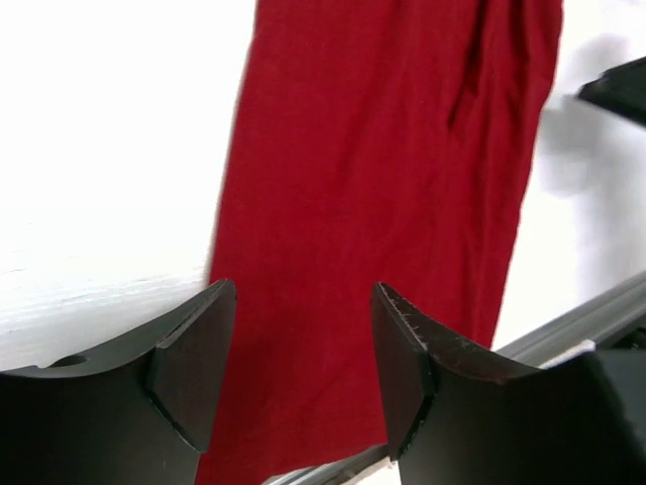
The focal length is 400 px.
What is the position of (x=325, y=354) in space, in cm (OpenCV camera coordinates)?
(0.6, 6.1, 22.6)

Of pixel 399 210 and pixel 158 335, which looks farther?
pixel 399 210

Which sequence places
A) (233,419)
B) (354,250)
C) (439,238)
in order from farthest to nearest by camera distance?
1. (439,238)
2. (354,250)
3. (233,419)

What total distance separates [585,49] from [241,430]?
16.00 inches

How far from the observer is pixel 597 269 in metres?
0.40

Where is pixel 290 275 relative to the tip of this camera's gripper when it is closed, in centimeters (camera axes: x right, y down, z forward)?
(-0.8, -0.2, 5.9)

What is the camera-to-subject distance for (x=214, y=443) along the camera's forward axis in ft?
0.63

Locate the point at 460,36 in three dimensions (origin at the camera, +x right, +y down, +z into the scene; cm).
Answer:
(9.5, -13.7, 25.7)

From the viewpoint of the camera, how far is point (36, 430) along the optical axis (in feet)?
0.17

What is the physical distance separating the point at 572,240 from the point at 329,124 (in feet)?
0.94

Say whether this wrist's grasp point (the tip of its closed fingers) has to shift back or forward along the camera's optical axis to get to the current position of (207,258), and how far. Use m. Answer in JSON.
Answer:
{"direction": "forward", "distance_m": 0.036}

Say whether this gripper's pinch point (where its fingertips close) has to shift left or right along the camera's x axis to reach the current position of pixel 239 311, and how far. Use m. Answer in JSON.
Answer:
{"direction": "left", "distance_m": 0.032}

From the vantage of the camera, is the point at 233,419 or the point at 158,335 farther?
the point at 233,419

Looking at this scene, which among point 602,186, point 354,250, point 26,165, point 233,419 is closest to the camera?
point 26,165

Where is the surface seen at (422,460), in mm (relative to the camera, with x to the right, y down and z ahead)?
(21, 42, 78)

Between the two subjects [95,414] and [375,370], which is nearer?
[95,414]

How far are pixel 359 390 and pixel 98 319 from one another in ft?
0.50

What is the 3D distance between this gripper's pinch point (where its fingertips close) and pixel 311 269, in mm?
65

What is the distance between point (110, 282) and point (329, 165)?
0.395ft

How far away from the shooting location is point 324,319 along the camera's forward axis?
0.22 metres

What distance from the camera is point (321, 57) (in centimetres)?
20.5

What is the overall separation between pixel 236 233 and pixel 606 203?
38.9cm

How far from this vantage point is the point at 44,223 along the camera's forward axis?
0.15m

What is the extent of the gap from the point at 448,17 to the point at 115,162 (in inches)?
8.60

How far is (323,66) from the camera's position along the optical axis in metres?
0.21

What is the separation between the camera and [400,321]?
0.331 feet

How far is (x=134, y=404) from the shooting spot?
70 mm
